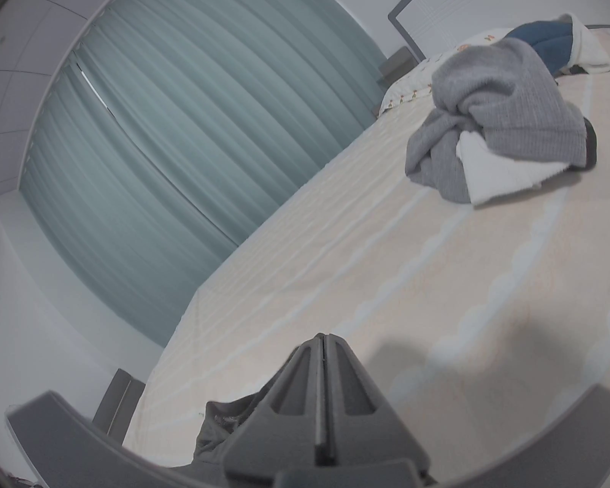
closer one? point (x=462, y=332) / point (x=212, y=177)
point (x=462, y=332)

Say the depth of point (x=291, y=110). A rough figure will do.
about 111 cm

How far would I have to move to get from point (x=462, y=332) to point (x=176, y=254) in a straight line? A rough figure will do.
about 172 cm

So is point (x=273, y=336) further from the camera than 55 cm, would you say? True or false?
false

Estimate depth: point (x=159, y=164). A rough figure will do.
about 114 cm

Estimate the camera's range to point (x=176, y=254). A rough figure will do.
about 141 cm

Can you estimate how far point (x=345, y=233) is from point (x=212, y=177)? A rough figure will do.
about 121 cm

